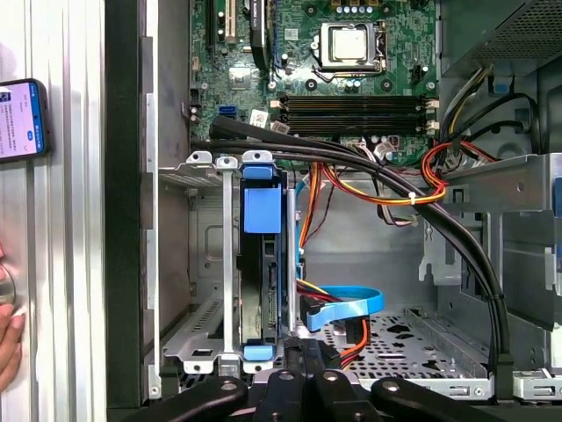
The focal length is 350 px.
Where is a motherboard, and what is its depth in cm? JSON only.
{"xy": [342, 70], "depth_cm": 34.0}
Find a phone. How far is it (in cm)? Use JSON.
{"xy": [24, 134], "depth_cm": 34.6}
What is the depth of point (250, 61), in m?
0.342
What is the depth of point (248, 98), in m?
0.341
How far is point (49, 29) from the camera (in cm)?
36.0
